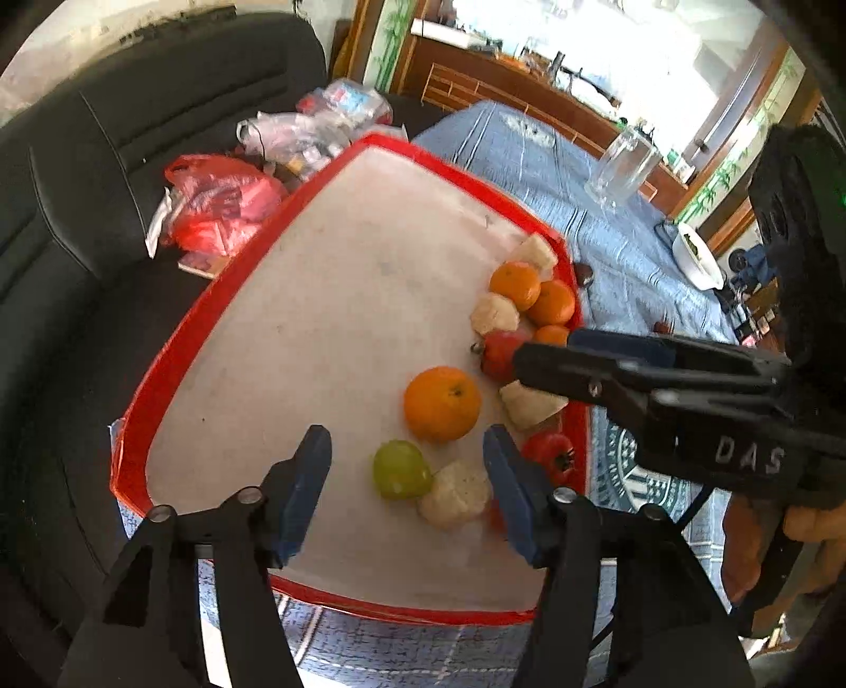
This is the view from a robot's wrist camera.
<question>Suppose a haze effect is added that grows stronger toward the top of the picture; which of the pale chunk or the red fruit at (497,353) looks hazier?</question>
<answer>the red fruit</answer>
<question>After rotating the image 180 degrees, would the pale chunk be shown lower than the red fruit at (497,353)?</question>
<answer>no</answer>
